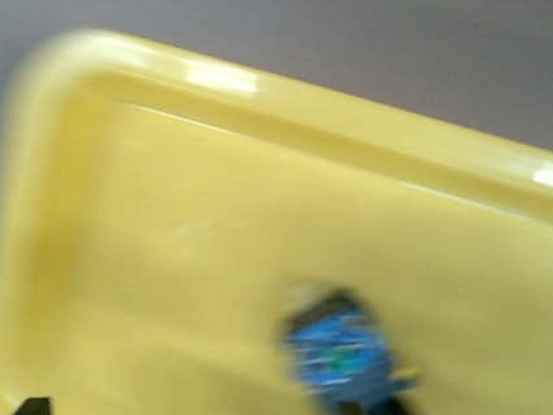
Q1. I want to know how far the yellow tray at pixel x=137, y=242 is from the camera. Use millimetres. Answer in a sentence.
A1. Looking through the camera, the yellow tray at pixel x=137, y=242 is about 220mm away.

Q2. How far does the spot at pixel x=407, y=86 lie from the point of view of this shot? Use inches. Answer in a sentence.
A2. The camera is separated from the spot at pixel x=407, y=86 by 8.2in.

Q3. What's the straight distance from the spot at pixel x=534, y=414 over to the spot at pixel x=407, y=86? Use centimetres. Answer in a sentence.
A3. distance from the spot at pixel x=534, y=414 to the spot at pixel x=407, y=86 is roughly 15.0cm

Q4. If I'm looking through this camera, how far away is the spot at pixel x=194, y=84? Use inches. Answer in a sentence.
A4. Looking through the camera, the spot at pixel x=194, y=84 is about 7.8in away.

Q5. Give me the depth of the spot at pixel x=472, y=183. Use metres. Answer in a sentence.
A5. The estimated depth of the spot at pixel x=472, y=183 from the camera is 0.207m.

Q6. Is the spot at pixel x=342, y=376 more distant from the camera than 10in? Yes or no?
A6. no

